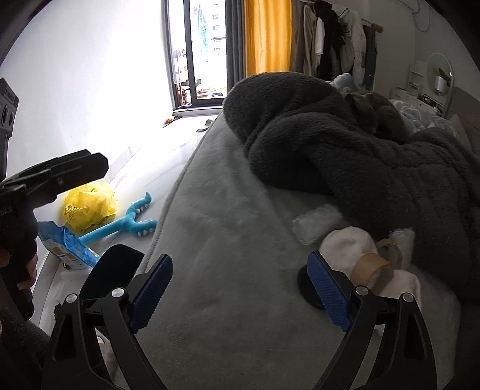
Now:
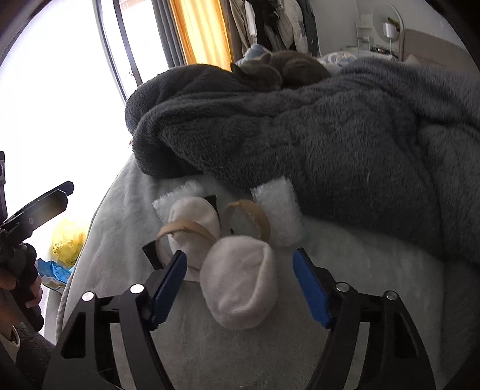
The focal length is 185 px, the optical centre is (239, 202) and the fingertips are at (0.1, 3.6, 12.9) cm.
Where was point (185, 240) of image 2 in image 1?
[379, 271]
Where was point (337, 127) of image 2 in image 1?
[435, 197]
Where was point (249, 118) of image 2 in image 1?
[382, 164]
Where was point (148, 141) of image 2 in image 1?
[292, 147]
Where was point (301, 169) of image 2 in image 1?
[415, 223]
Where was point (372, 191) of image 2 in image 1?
[446, 248]
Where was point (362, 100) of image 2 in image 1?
[447, 177]
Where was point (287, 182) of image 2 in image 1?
[414, 234]
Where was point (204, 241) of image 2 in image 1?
[385, 272]
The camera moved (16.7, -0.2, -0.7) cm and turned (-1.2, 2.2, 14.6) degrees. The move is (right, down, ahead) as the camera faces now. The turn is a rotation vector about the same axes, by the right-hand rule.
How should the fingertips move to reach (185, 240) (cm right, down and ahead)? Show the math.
Same point in image 1: (379, 271)
Lens distortion: too large to triangulate
Depth: about 14.1 cm
Right of the camera: about -4.3 cm
Down from the camera: about 3.1 cm
From the fingertips = (right, down, depth) - fingertips = (-4.3, 3.1, 14.1) - (0.1, 3.6, 12.9) = (-4.4, -0.5, 1.2) cm
Between the fingers? maybe
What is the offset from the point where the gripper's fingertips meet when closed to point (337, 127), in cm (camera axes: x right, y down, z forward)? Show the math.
Same point in image 1: (435, 197)
Lens distortion: too large to triangulate
Depth: about 17.0 cm
Right of the camera: about 10.8 cm
Down from the camera: about -8.2 cm
From the fingertips = (right, down, depth) - fingertips = (10.8, -8.2, 17.0) - (0.1, 3.6, 12.9) = (10.7, -11.8, 4.1) cm
Between the fingers? no
